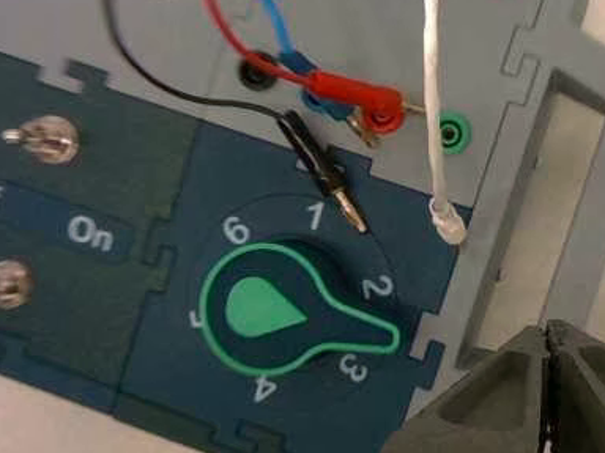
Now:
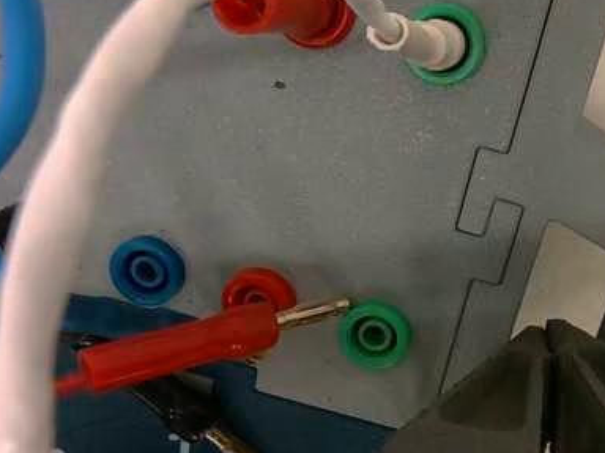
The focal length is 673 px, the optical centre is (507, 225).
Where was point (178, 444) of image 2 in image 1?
[314, 213]
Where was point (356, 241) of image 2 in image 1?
[444, 76]
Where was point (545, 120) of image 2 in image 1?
[554, 10]
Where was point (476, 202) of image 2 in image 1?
[514, 55]
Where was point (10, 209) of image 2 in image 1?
[251, 52]
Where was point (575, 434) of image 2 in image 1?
on the gripper
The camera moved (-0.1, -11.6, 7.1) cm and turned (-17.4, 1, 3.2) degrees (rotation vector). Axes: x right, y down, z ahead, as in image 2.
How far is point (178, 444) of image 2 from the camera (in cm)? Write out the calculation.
In image 1: (314, 213)
Lens distortion: small
Corrected for the turn = (314, 213) rotated by (17.4, -1, -3.2) degrees = (285, 12)
Disparity in y = 12 - 444 = -432 px
Pixels from centre = 12 - 225 = -213 px
Depth = (focal length * move down - pixels from centre * move ahead) / disparity = (673 * (-11.6) - (-213) * 7.1) / (-432) = (-7806.8 - (-1512.3)) / (-432) = -6294.5 / (-432) = 14.6 cm
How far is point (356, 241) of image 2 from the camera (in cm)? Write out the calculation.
In image 1: (444, 76)
Lens distortion: small
Corrected for the turn = (444, 76) rotated by (17.4, -1, -3.2) degrees = (408, -157)
Disparity in y = -157 - 241 = -398 px
Pixels from centre = -157 - 225 = -382 px
Depth = (focal length * move down - pixels from centre * move ahead) / disparity = (673 * (-11.6) - (-382) * 7.1) / (-398) = (-7806.8 - (-2712.2)) / (-398) = -5094.6 / (-398) = 12.8 cm
